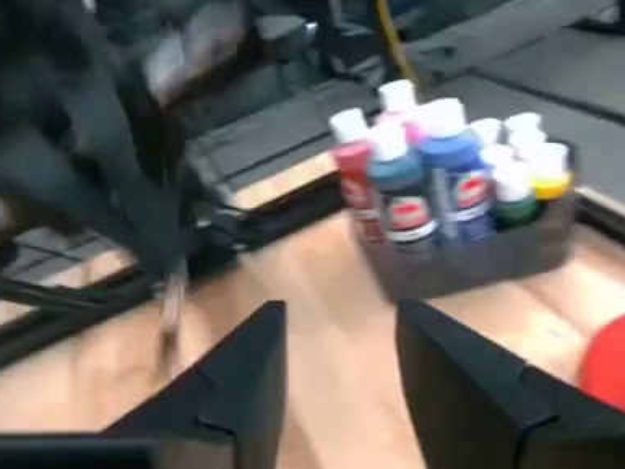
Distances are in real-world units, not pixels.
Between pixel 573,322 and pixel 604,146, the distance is 1.930 m.
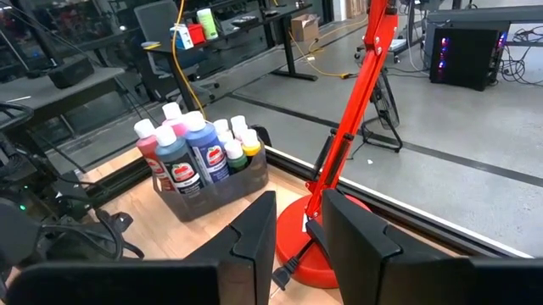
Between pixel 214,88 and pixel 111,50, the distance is 1.244 m.
